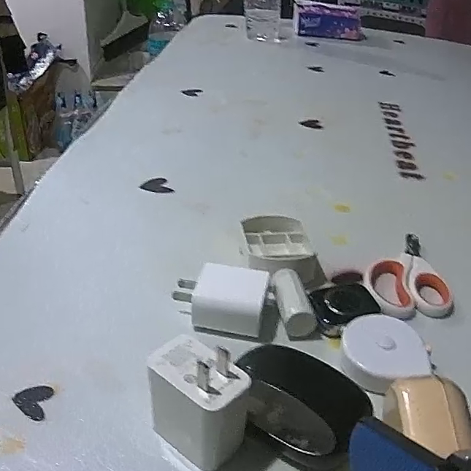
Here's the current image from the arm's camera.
(1) In the actual world, the round white tape measure @ (383, 350) is how far from the small white cylinder @ (292, 302)?
Options: 6.1 centimeters | 2.9 centimeters | 12.8 centimeters
Solution: 6.1 centimeters
(2) The desk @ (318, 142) or the compartmented beige tray, which one's closer?
Options: the desk | the compartmented beige tray
Solution: the compartmented beige tray
(3) Need the farther of the round white tape measure and the upright white charger from the camera.
Options: the round white tape measure | the upright white charger
Solution: the round white tape measure
(4) What's the depth to the black mouse?
Options: 24.8 centimeters | 15.8 centimeters | 38.8 centimeters | 10.1 centimeters
Solution: 24.8 centimeters
(5) The small white cylinder is how far from the camera?
Options: 8.6 centimeters | 31.8 centimeters | 16.5 centimeters
Solution: 31.8 centimeters
